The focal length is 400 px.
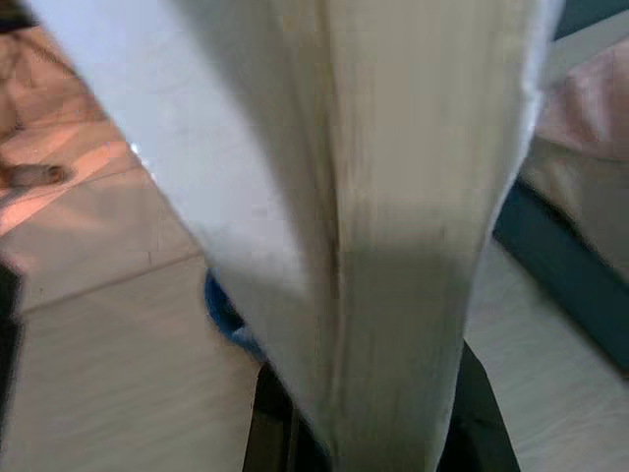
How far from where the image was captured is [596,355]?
837mm

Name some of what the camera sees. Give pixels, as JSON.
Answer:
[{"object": "sheet", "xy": [374, 215]}]

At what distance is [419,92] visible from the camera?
5.2 centimetres

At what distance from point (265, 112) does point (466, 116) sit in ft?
0.092

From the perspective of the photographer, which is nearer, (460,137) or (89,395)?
(460,137)

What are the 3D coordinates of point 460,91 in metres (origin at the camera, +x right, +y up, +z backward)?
(0.018, 0.019, -0.052)

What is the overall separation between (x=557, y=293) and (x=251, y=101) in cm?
100.7

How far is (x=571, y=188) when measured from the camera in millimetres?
716

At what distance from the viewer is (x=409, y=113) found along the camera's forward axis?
53mm

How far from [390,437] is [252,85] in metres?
0.057

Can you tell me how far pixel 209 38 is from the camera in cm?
5.6

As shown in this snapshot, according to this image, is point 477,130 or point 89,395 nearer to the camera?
point 477,130

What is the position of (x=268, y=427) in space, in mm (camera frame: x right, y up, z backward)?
(-8, -30, -64)

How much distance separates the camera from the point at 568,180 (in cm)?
71.3

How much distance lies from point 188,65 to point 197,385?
3.020 ft

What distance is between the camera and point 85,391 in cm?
89.1

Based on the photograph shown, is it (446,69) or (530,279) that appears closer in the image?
(446,69)

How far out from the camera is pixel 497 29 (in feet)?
0.162
